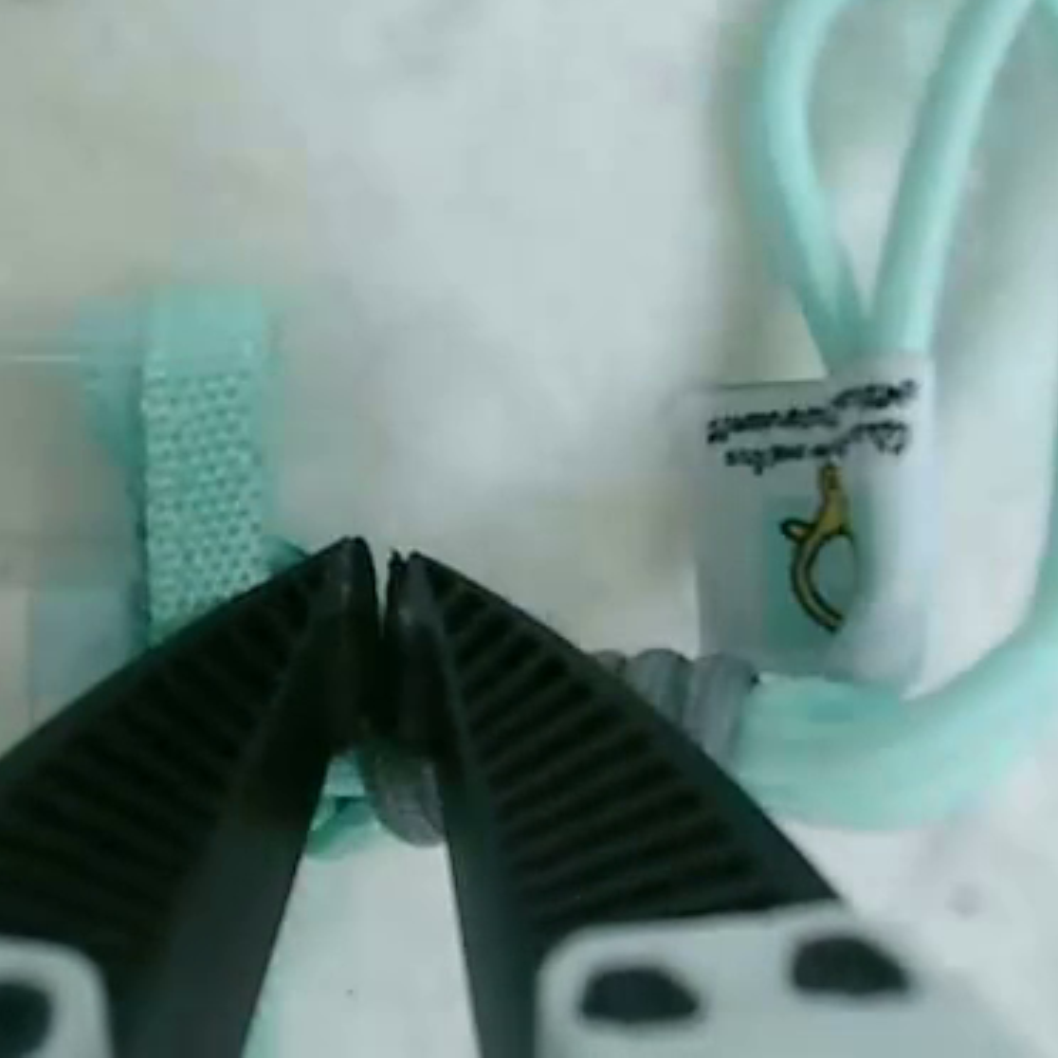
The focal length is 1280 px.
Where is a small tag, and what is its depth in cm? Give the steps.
Pixel: (811, 467)
Edges: (813, 382), (813, 675)
Span in the image = 675 - 382 = 293 px
Real span: about 3.2 cm
Distance from the camera = focal length * real span / span in the image = 1280 * 3.2 / 293 = 14.0 cm
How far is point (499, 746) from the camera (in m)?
0.100
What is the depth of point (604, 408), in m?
0.141
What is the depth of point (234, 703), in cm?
10.6
